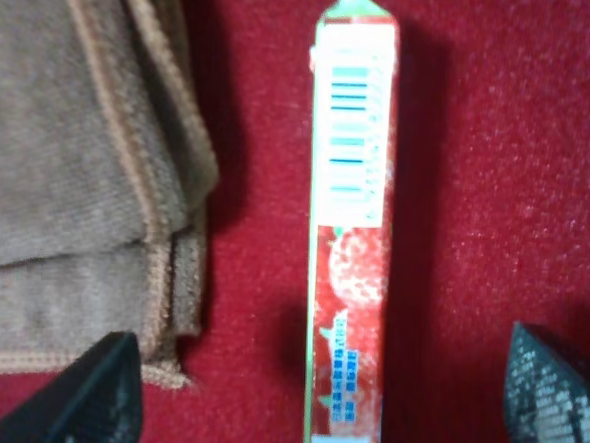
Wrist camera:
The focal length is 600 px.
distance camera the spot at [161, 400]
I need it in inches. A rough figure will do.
7 inches or so.
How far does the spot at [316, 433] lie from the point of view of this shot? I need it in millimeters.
Around 129 millimeters.
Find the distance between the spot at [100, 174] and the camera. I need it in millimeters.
The depth is 128 millimeters.
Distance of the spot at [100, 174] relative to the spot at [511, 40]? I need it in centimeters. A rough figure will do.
About 9 centimeters.
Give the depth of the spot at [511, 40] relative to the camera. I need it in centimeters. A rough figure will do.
I'd say 13 centimeters.
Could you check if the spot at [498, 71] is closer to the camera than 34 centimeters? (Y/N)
Y
